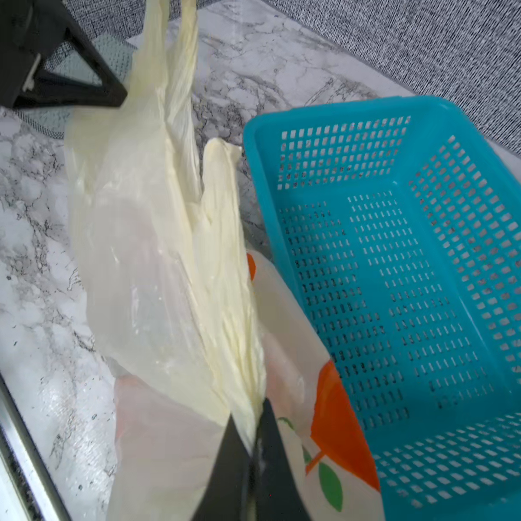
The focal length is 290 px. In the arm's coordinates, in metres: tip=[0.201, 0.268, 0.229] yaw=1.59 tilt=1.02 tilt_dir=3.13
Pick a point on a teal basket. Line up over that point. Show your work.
Teal basket: pixel (515, 398)
Where the gripper would land: (242, 441)
Error right in the picture ≈ 0.283 m
Error up in the picture ≈ 0.038 m
Picture right, in the arm's axes = (cos(yaw), sin(yaw)) = (cos(1.59), sin(1.59)) = (-0.019, 1.000)
Picture up, in the arm's axes = (-sin(yaw), cos(yaw)) = (-1.000, -0.019)
Move = error right · picture right + error up · picture up = 0.283 · (-0.019, 1.000) + 0.038 · (-1.000, -0.019) = (-0.043, 0.282) m
New position = tip + move = (0.201, 0.268) + (-0.043, 0.282) = (0.158, 0.550) m
Distance to move = √((-0.043)² + 0.282²) = 0.285 m
Lined up before the move (within 0.02 m)? 0.285 ≥ 0.02, so no
